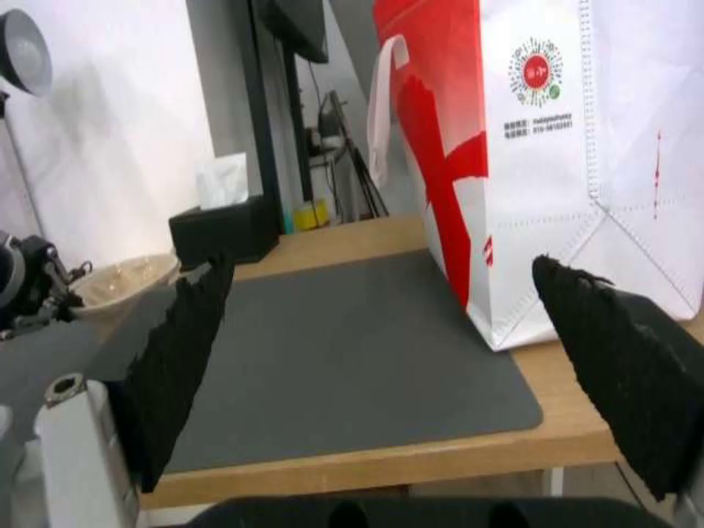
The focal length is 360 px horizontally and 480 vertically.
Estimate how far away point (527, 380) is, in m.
0.332
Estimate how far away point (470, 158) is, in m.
0.336
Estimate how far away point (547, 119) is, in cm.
31.5
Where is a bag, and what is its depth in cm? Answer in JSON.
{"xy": [551, 114], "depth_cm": 31.4}
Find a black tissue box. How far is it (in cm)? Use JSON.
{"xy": [243, 229], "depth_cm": 75.4}
